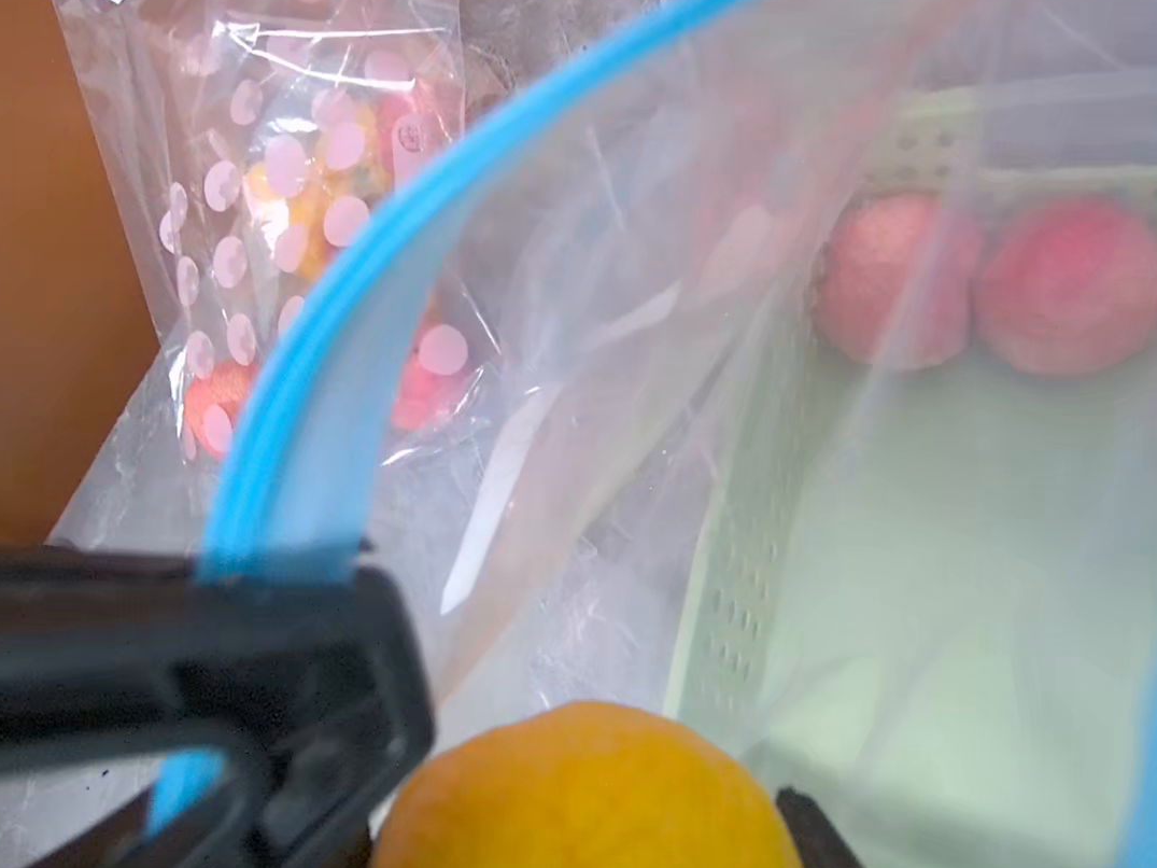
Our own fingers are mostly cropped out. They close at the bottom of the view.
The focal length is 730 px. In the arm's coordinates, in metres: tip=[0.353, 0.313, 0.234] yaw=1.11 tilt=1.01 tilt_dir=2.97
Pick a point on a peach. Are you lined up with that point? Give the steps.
Peach: pixel (1074, 282)
Going straight down, the gripper lands at: (579, 840)
Gap right in the picture ≈ 0.117 m
Gap up in the picture ≈ 0.162 m
Picture right, in the arm's axes = (cos(yaw), sin(yaw)) = (cos(1.11), sin(1.11)) = (0.445, 0.896)
Picture up, in the arm's axes = (-sin(yaw), cos(yaw)) = (-0.896, 0.445)
Move = gap right * picture right + gap up * picture up = 0.117 * (0.445, 0.896) + 0.162 * (-0.896, 0.445) = (-0.093, 0.177) m
Goal = tip + move = (0.353, 0.313) + (-0.093, 0.177) = (0.260, 0.490) m
Length of the move = sqrt((-0.093)^2 + 0.177^2) = 0.200 m
Lined up (within 0.02 m)? 0.200 >= 0.02, so no
